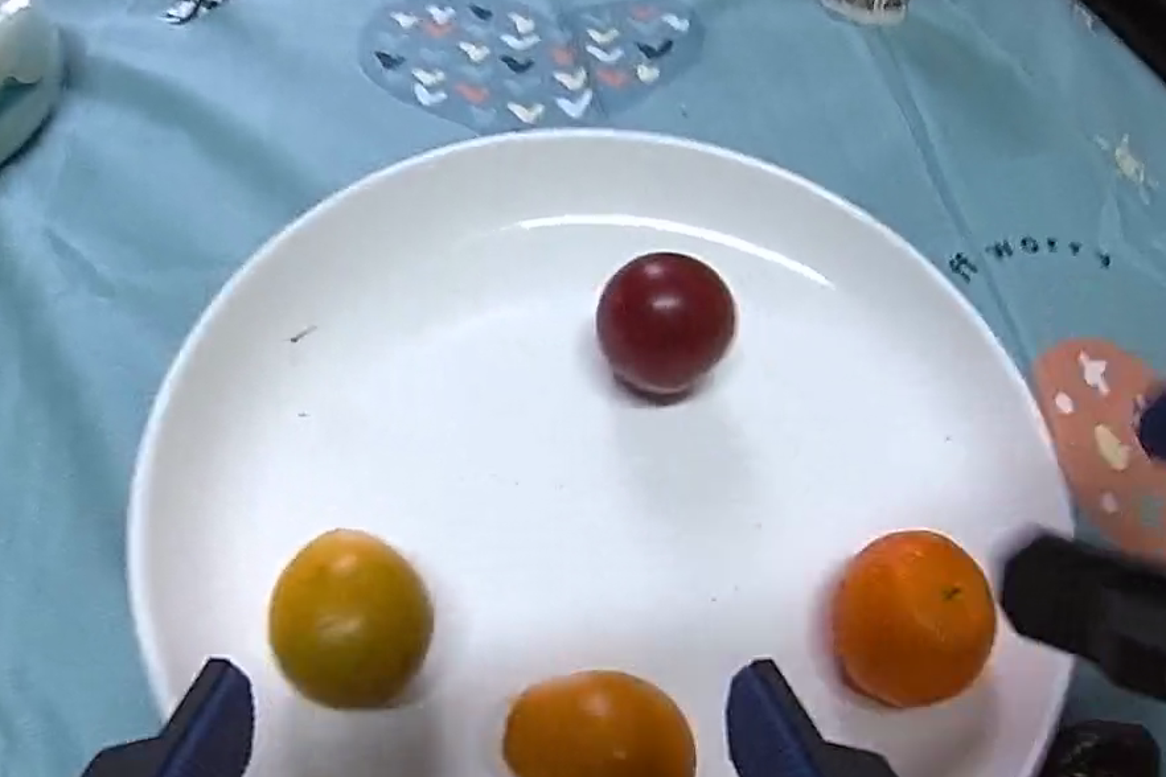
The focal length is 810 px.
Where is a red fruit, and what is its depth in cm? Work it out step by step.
Location: (666, 312)
Edges: (613, 370), (713, 271)
Size in pixels = sqrt((713 - 613)^2 + (370 - 271)^2) = 141 px
Actual size: about 4.0 cm
Depth = focal length * actual size / size in pixels = 810 * 4.0 / 141 = 23.0 cm
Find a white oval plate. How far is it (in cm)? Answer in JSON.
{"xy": [402, 373], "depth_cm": 24.2}
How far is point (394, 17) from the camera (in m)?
0.360
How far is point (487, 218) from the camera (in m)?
0.256
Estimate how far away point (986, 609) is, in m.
0.170
